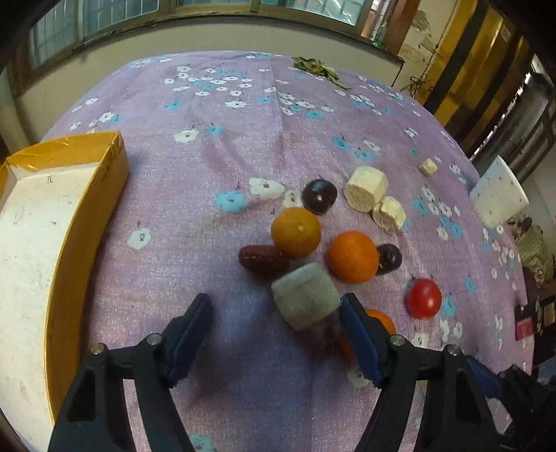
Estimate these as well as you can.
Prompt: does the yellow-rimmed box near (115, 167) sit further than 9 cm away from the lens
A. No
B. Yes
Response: B

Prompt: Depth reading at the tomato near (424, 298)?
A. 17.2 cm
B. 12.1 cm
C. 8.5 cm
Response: B

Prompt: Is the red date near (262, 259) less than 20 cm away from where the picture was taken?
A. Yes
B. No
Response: A

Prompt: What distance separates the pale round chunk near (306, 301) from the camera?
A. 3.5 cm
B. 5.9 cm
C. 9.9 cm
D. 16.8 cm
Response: C

